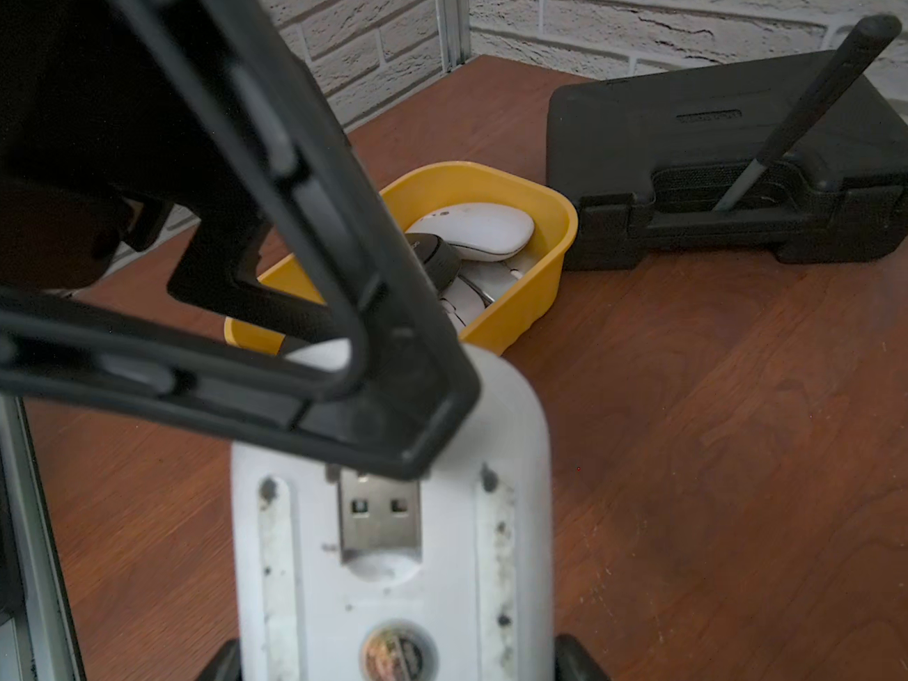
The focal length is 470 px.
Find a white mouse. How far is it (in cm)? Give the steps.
Location: (487, 229)
Edge pixels: (412, 225), (530, 236)
Apparent span = sqrt((530 - 412)^2 + (236 - 225)^2) = 119 px
Actual span ≈ 9.5 cm
Distance from the camera = focal length * actual span / apparent span = 470 * 9.5 / 119 = 37.5 cm
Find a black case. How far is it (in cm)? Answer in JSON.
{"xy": [650, 142], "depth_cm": 36.3}
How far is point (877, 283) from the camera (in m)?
0.32
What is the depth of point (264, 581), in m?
0.07
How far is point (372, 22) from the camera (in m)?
0.69
